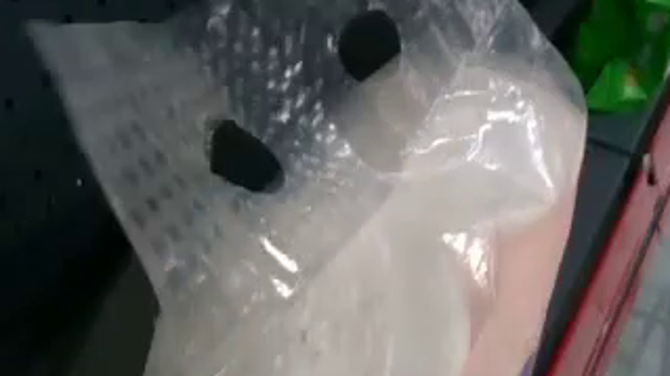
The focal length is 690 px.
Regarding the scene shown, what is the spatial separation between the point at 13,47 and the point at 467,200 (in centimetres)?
27.1

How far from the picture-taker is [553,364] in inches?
13.88

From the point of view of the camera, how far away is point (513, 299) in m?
0.16

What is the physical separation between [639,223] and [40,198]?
375mm

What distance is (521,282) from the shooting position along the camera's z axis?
160 millimetres

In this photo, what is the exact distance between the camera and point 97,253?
0.42 m

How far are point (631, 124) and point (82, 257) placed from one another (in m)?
0.38

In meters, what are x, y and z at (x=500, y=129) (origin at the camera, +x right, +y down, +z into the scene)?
(0.040, -0.014, 0.164)

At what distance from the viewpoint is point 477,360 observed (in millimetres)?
145

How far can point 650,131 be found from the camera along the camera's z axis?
19.43 inches

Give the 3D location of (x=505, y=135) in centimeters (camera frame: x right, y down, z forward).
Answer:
(4.1, -1.2, 16.4)

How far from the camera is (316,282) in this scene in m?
0.14

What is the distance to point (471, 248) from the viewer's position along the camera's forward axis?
143 millimetres

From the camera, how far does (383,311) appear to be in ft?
0.44

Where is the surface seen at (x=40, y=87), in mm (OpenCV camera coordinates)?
(-147, -50, 363)

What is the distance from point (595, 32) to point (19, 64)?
1.208 ft

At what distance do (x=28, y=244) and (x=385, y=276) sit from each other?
30.6cm
